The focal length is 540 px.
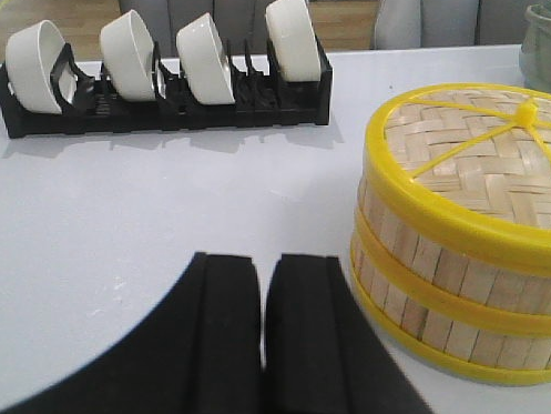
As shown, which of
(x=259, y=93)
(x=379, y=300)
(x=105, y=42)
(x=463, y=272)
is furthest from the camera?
(x=259, y=93)

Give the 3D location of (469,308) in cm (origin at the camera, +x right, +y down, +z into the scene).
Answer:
(13.3, 6.9, 38.2)

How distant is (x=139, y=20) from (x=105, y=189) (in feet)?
0.774

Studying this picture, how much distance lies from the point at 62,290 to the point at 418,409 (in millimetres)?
452

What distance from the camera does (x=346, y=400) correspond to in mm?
76

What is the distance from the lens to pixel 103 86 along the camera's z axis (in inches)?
27.93

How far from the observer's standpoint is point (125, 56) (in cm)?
63.6

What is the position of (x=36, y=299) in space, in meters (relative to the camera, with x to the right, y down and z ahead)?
(-0.204, 0.078, 0.468)

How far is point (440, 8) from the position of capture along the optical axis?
1.029 metres

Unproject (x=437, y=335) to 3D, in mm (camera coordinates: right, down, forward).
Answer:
(119, 94, 413)

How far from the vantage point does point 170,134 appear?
2.232 ft

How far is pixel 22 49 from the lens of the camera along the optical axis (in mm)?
619

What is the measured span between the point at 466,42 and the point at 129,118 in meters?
0.728

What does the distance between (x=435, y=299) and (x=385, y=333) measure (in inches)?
2.83

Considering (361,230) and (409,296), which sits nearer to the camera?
(409,296)

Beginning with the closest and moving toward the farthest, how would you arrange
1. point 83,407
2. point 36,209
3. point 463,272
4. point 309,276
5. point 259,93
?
1. point 83,407
2. point 309,276
3. point 463,272
4. point 36,209
5. point 259,93

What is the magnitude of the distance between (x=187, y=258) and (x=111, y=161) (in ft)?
0.633

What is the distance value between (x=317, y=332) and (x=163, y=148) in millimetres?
592

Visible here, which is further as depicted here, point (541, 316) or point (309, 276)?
point (541, 316)

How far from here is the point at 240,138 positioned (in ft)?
2.223

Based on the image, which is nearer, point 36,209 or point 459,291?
point 459,291

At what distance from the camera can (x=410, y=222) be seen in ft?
1.236

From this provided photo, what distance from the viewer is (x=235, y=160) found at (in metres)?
0.641
